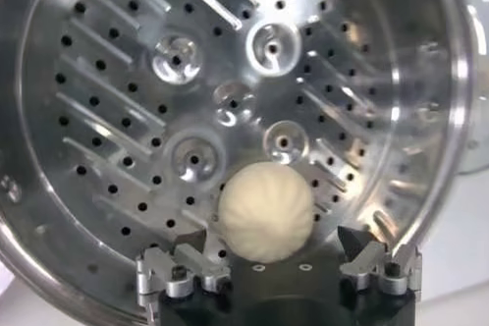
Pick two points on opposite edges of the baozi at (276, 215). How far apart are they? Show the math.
Real size ≈ 7.4 cm
Opposite edges: (219, 197), (313, 228)
Apparent size = √((313 − 219)² + (228 − 197)²) = 99 px
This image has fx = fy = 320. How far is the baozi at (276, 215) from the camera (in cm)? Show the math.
Depth = focal length × real size ÷ apparent size = 320 × 7.4 ÷ 99 = 23.9 cm
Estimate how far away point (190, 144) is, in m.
0.241
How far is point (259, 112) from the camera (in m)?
0.248
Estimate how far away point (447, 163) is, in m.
0.223
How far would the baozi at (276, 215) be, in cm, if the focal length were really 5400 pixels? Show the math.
Depth = focal length × real size ÷ apparent size = 5400 × 7.4 ÷ 99 = 403.6 cm
